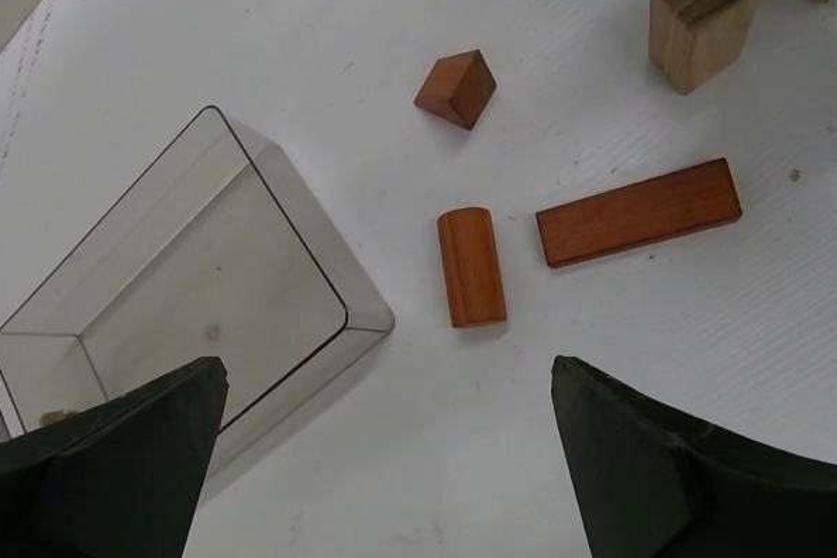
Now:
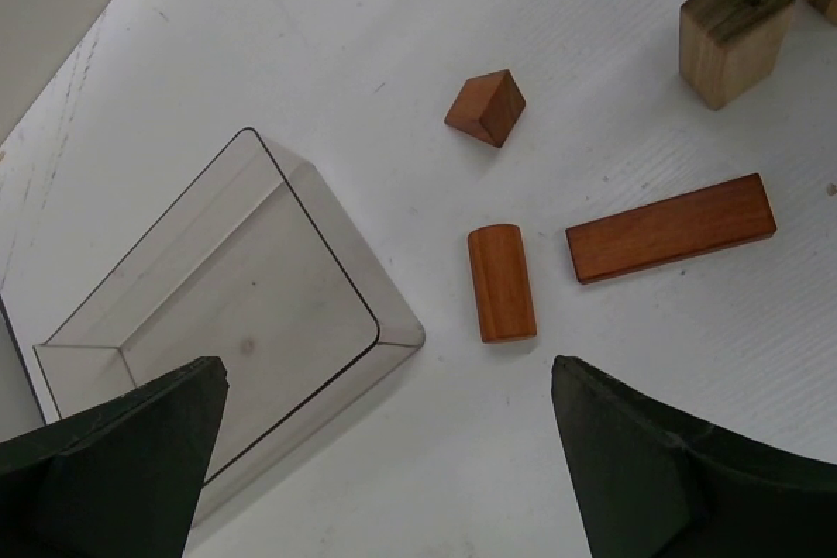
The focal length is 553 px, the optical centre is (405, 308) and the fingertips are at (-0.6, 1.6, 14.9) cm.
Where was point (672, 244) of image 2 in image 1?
[641, 228]
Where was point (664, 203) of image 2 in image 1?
[633, 187]
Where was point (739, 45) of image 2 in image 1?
[708, 29]
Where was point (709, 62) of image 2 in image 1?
[678, 46]
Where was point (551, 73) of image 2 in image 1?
[522, 55]
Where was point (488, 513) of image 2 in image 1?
[458, 499]
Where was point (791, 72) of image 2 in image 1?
[758, 58]
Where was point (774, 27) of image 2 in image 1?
[742, 11]
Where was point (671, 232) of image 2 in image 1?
[640, 216]
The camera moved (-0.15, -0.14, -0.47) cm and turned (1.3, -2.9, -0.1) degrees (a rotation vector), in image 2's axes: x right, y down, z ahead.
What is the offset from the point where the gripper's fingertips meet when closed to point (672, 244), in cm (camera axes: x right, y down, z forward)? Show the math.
Match in image 1: (641, 228)
Lens distortion: small
Corrected for the turn = (641, 228) rotated by (-1.3, 2.9, 0.1) degrees = (674, 240)
Disparity in y = 240 - 244 = -4 px, too small to triangulate
Depth by eye ~ 26.1 cm
Right of the camera = (x - centre x) * depth / focal length = (672 - 405) * 26.1 / 553 = 12.6 cm
Down from the camera = (y - centre y) * depth / focal length = (244 - 308) * 26.1 / 553 = -3.0 cm
From the fingertips = (right, down, depth) - fingertips = (12.6, -3.0, 26.1) - (-0.6, 1.6, 14.9) = (13.2, -4.6, 11.2) cm
Between the fingers? no
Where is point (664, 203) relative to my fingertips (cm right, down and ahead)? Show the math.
Match in image 1: (633, 187)
Lens distortion: small
Corrected for the turn = (633, 187) rotated by (-1.3, 2.9, 0.1) degrees = (665, 198)
Disparity in y = 198 - 203 = -5 px, too small to triangulate
Depth by eye ~ 26.4 cm
Right of the camera = (x - centre x) * depth / focal length = (664 - 405) * 26.4 / 553 = 12.4 cm
Down from the camera = (y - centre y) * depth / focal length = (203 - 308) * 26.4 / 553 = -5.0 cm
From the fingertips = (right, down, depth) - fingertips = (12.4, -5.0, 26.4) - (-0.6, 1.6, 14.9) = (13.0, -6.6, 11.5) cm
Between the fingers? no
